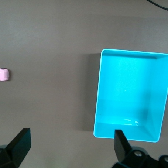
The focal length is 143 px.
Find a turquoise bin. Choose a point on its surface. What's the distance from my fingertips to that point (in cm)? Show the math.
Where the fingertips would meet: at (73, 131), depth ~ 16.4 cm
Turquoise bin: at (161, 97), depth ~ 49.1 cm
Ahead = object depth - fingertip depth = 49.1 - 16.4 = 32.7 cm
Right of the fingertips ~ 28.3 cm
Down from the fingertips ~ 0.3 cm
Distance = sqrt(ahead**2 + right**2 + down**2) = sqrt(32.7**2 + 28.3**2 + 0.3**2) = 43.2 cm
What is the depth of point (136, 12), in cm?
51.4
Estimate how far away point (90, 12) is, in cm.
52.0
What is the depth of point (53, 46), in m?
0.545
